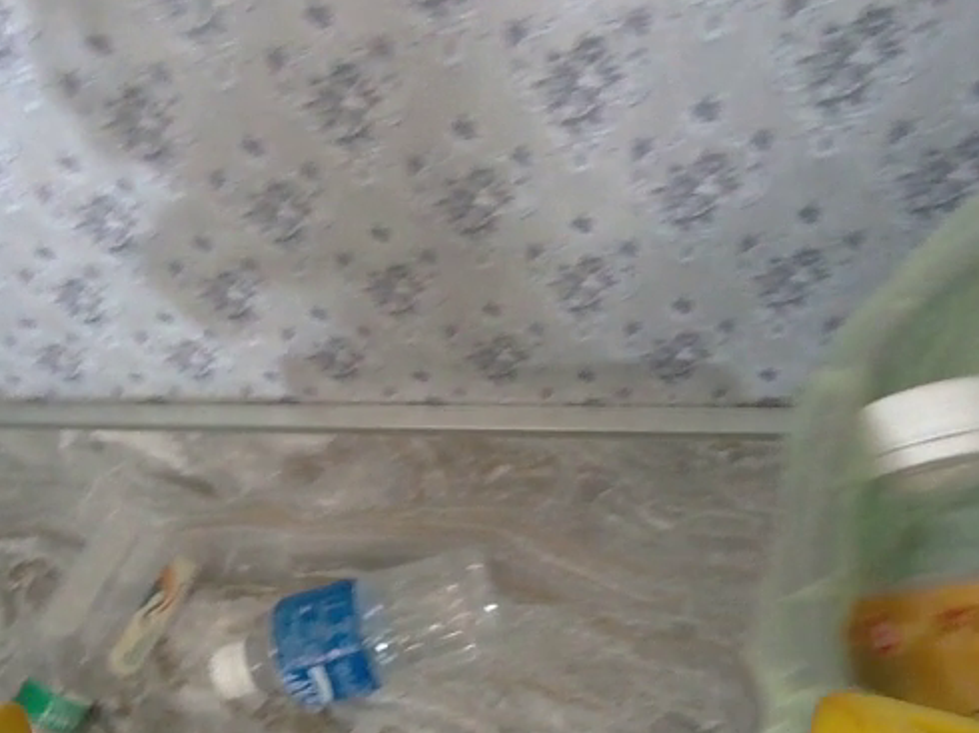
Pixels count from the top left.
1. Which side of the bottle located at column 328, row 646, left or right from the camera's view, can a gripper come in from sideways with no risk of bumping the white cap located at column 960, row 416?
left
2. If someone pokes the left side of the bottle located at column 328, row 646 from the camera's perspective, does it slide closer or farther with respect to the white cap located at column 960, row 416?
closer
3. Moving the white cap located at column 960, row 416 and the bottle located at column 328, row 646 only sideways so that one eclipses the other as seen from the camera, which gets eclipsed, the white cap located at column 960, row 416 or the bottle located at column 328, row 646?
the bottle
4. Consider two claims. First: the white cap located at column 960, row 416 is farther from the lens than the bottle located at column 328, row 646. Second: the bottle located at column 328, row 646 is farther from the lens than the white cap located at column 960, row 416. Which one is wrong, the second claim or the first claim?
the first claim
